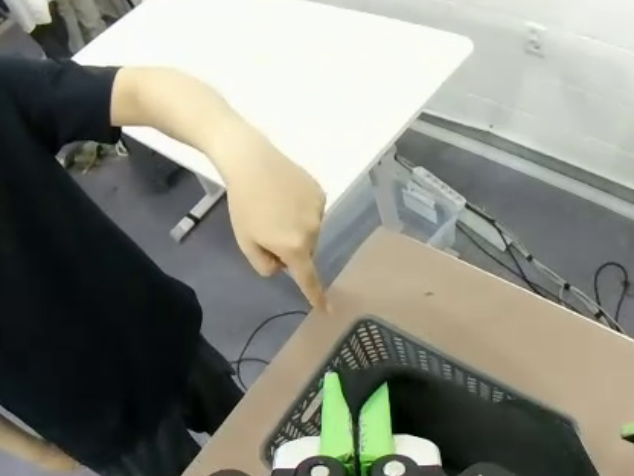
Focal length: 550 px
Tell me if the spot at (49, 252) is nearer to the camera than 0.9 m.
Yes

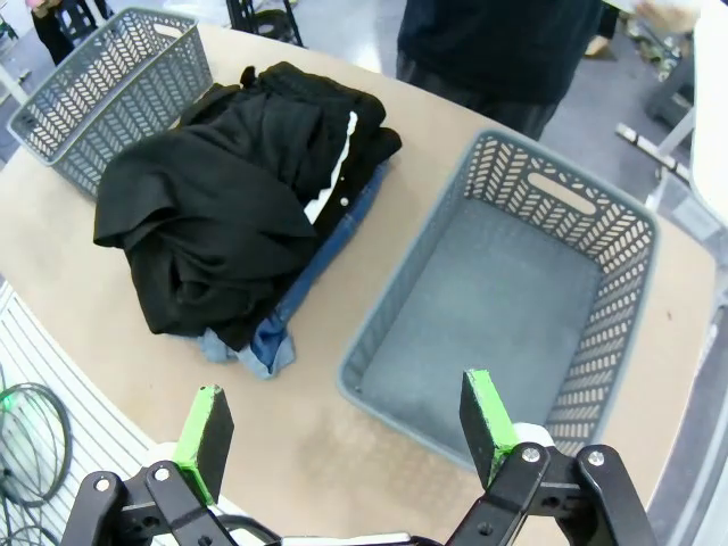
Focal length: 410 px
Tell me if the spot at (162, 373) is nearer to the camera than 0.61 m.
Yes

